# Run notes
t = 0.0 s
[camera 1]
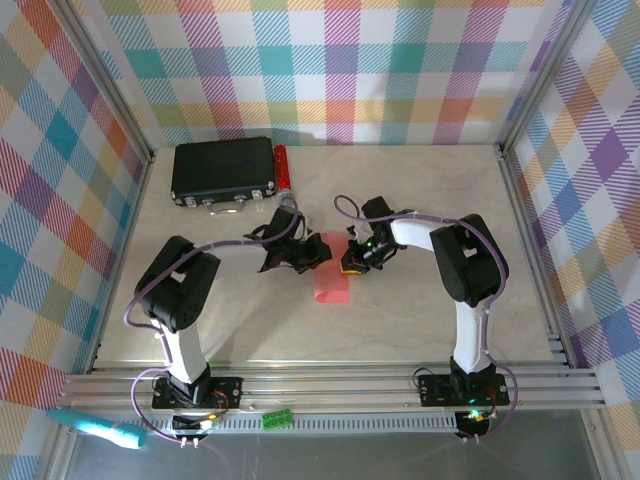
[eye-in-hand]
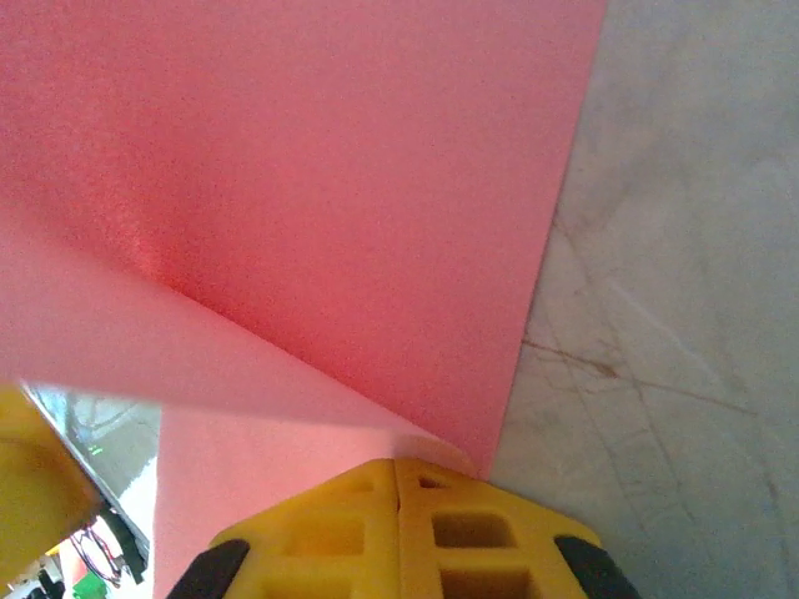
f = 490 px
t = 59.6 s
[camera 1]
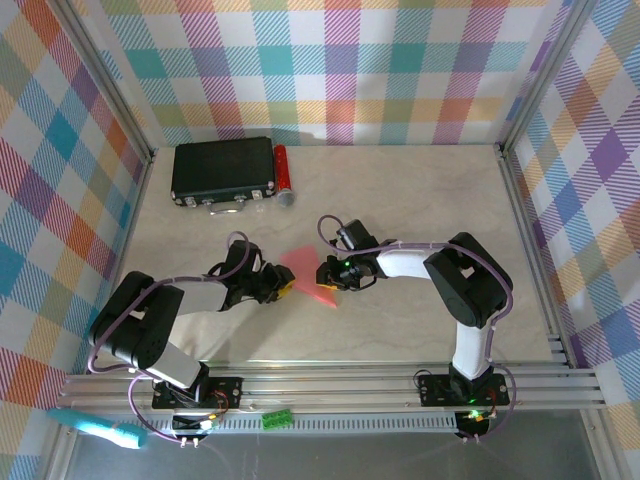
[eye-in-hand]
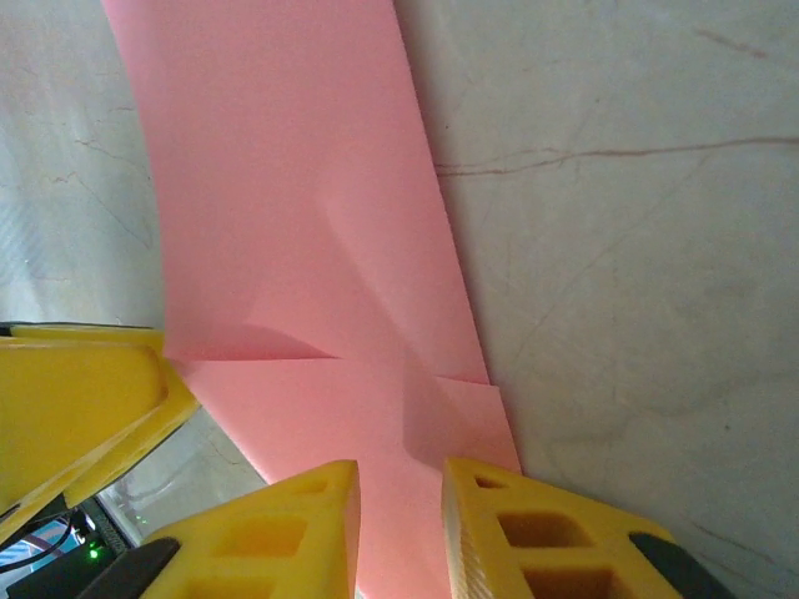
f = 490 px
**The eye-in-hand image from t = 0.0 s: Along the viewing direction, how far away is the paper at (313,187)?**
The camera sees the paper at (313,187) at a depth of 0.076 m.

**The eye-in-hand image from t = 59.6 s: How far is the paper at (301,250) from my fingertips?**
Measured at the fingertips, my distance to the paper at (301,250) is 0.051 m.

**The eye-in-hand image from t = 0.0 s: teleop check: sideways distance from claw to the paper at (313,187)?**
I need to move sideways to line up with the paper at (313,187), and the move is 0.014 m left.

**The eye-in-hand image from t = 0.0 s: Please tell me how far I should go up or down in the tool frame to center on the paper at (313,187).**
The TCP, moving up or down in the tool frame to center on the paper at (313,187), needs to go 0.055 m up.

